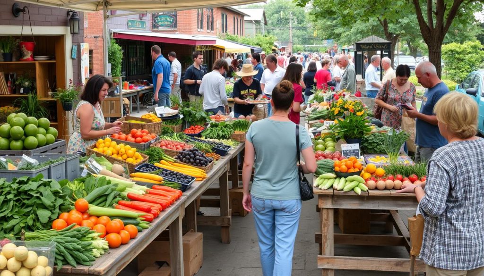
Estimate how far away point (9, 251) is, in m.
3.180
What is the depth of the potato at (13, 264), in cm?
314.1
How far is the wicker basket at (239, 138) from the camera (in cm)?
814.5
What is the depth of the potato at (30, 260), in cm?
318.4
